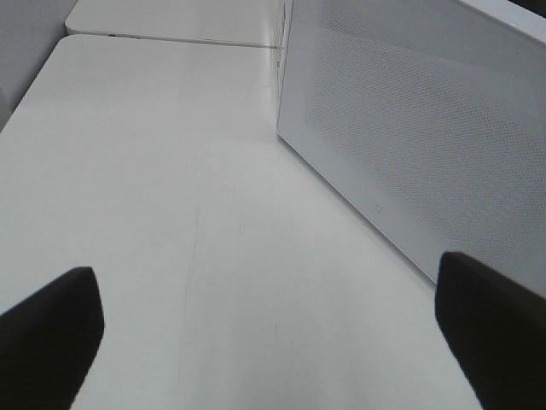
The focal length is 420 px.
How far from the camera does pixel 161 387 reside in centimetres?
34.7

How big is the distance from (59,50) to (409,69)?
558mm

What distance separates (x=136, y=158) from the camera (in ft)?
1.709

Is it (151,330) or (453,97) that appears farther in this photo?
(151,330)

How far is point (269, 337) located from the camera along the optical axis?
38.1 centimetres

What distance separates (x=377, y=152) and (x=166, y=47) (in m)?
0.437

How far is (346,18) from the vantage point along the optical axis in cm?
38.6

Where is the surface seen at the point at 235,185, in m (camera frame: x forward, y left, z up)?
(0.502, 0.043, 0.001)

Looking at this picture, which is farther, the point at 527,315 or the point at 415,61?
the point at 415,61

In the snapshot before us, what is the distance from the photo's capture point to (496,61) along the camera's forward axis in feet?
0.958

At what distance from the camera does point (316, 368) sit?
14.41 inches

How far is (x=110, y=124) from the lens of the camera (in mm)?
560

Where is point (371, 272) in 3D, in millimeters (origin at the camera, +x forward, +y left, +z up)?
(435, -103, -88)

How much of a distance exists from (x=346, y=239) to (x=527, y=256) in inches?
6.91

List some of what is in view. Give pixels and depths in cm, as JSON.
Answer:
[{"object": "table", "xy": [154, 189], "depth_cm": 49.0}]

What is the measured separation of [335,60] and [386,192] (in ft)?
0.468

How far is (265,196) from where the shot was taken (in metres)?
0.494

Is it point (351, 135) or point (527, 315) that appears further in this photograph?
point (351, 135)
